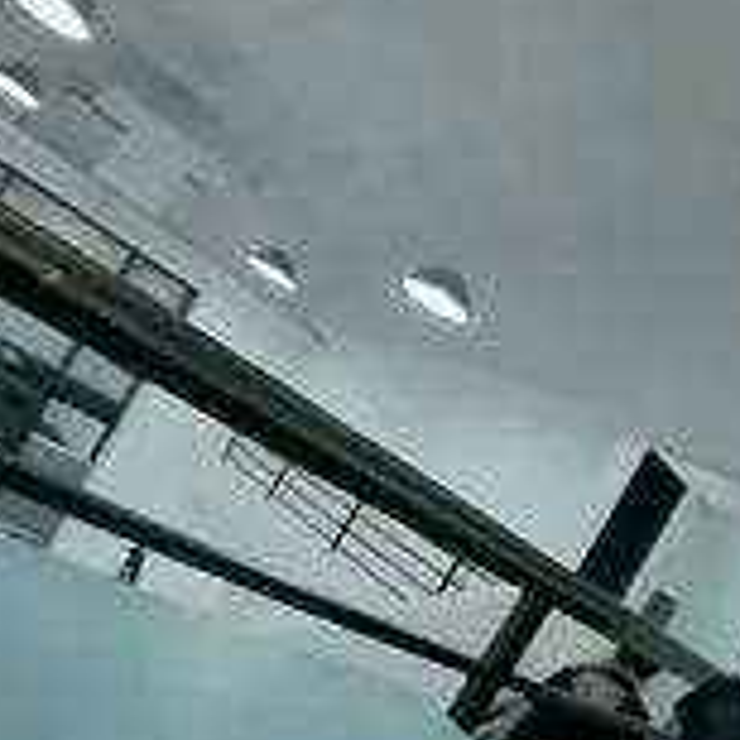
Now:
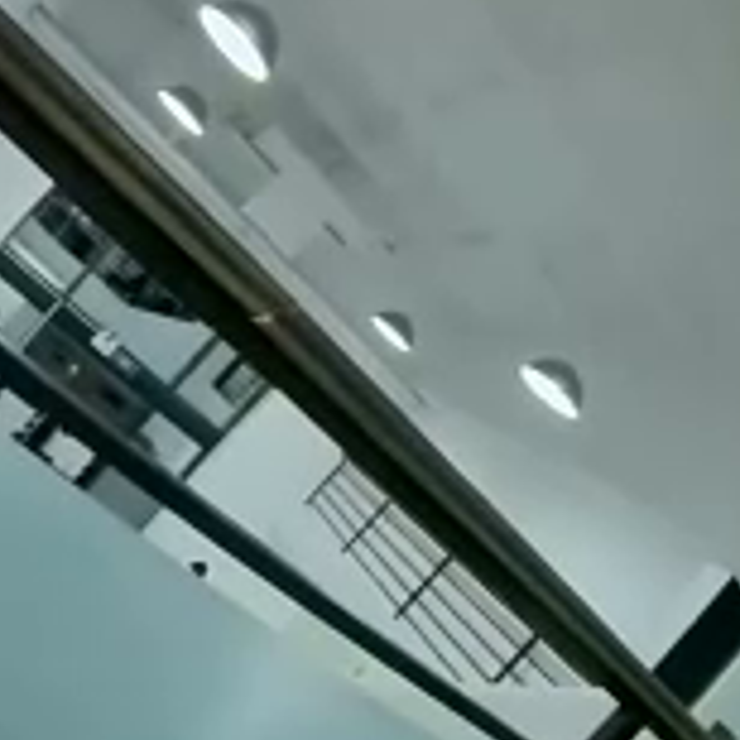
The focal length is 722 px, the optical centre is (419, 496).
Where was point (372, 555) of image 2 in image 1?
[289, 503]
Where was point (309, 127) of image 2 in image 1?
[148, 78]
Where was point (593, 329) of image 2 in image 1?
[469, 230]
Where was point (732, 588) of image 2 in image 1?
[651, 461]
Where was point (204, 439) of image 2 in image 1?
[106, 416]
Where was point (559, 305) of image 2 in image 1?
[431, 211]
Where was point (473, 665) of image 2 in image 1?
[414, 584]
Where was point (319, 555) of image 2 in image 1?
[239, 508]
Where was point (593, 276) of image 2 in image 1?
[458, 178]
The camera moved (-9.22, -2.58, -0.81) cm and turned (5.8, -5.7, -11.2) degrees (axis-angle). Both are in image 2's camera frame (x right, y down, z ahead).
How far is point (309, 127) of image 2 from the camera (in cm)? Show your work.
Same point in image 1: (148, 78)
Lens distortion: too large to triangulate
Depth by eye ≈ 553.3 cm
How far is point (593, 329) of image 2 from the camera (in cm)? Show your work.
Same point in image 1: (469, 230)
Lens distortion: too large to triangulate
Depth by eye ≈ 536.1 cm
